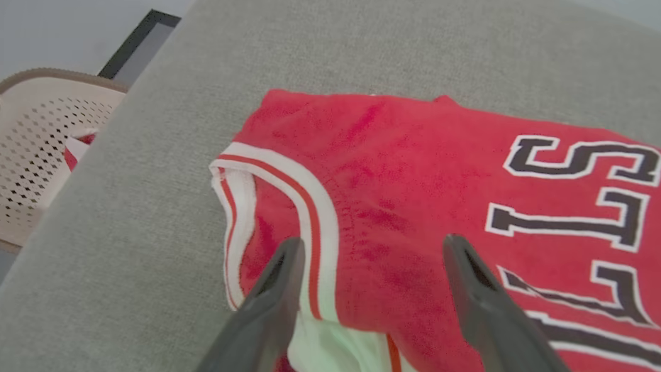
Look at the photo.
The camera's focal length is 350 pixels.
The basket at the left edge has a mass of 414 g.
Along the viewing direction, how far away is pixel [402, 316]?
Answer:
Its depth is about 5.2in.
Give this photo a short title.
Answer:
Red fabric on a grey surface
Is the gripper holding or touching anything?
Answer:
The gripper's fingers are over the red fabric, but it isn't clear whether they are touching it.
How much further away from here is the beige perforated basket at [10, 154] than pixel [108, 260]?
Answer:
The beige perforated basket at [10, 154] is farther by 13.6in.
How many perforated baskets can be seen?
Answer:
One
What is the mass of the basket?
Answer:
The basket has a mass of 414 g.
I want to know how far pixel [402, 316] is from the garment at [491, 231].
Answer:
Somewhere around 2.2in.
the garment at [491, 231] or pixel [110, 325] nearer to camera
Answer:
The closer one is the garment at [491, 231].
